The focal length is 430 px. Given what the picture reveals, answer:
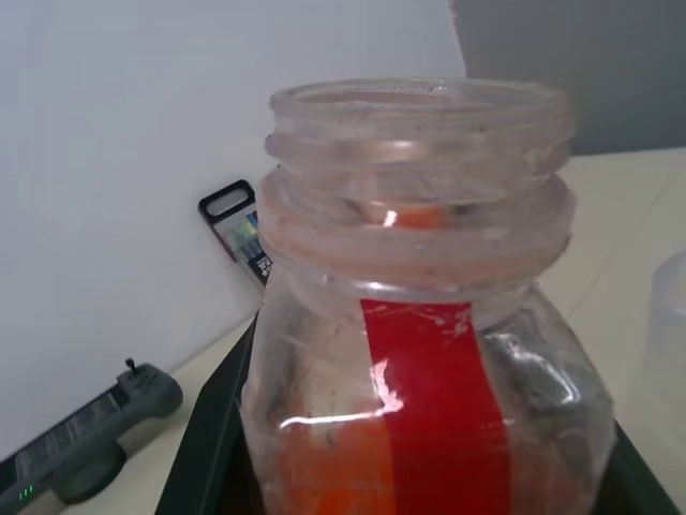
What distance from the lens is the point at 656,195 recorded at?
48.1cm

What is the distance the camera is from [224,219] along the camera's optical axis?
584 mm

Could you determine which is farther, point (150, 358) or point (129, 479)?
point (150, 358)

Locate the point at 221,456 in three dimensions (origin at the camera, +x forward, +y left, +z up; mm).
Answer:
(61, 18, -29)

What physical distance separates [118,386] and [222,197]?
0.27 meters

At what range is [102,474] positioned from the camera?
412mm

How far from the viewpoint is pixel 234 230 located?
58.4 centimetres

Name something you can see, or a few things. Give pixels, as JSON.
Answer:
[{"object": "red label strip", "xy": [434, 407]}]

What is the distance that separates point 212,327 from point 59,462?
0.24 m

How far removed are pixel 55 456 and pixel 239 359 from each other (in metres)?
0.45

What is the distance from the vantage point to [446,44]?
0.84 m

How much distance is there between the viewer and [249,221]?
594mm

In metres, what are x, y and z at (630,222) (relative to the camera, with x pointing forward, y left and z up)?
(0.451, -0.310, 0.039)

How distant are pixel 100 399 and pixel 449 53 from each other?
840 mm

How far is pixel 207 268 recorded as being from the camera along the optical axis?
594 mm

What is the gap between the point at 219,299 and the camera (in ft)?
1.99
